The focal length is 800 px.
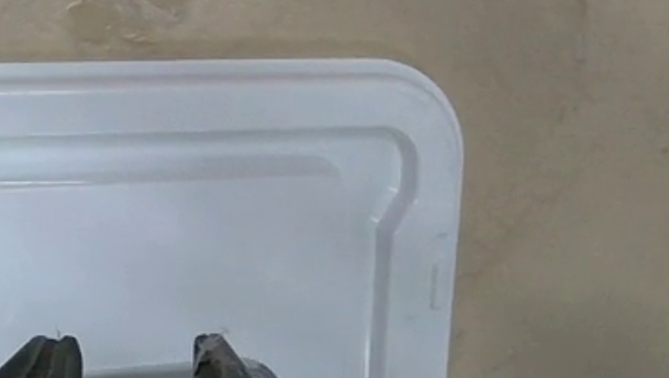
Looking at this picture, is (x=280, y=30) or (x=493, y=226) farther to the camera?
(x=493, y=226)

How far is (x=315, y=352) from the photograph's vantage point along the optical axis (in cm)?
26.4

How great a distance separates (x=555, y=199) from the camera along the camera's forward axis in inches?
11.80

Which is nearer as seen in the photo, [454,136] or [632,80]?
[454,136]

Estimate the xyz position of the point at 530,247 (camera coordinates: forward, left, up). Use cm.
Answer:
(29.9, -6.7, -2.1)

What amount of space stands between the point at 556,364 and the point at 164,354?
6.04 inches

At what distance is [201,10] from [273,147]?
48 mm

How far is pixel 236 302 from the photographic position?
0.25m

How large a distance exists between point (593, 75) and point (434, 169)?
6.7 cm

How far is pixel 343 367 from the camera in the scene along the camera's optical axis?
273 millimetres

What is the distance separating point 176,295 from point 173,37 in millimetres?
78

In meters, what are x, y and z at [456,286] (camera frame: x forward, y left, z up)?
(0.290, -0.041, -0.034)

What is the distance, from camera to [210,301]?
0.24 meters

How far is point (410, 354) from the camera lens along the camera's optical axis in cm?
28.5

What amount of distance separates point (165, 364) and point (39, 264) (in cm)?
4.9

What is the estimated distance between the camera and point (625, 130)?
30.6cm

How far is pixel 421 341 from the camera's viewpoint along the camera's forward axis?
0.28 meters

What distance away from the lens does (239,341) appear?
24.9 cm

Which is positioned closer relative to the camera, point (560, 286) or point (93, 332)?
point (93, 332)

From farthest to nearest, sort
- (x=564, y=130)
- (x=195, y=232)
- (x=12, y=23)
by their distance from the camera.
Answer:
1. (x=564, y=130)
2. (x=195, y=232)
3. (x=12, y=23)

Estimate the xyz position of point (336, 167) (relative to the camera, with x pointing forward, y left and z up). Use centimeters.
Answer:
(26.3, 0.1, 0.7)

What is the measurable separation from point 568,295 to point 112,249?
0.555ft

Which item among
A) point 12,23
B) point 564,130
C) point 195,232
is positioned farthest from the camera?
point 564,130
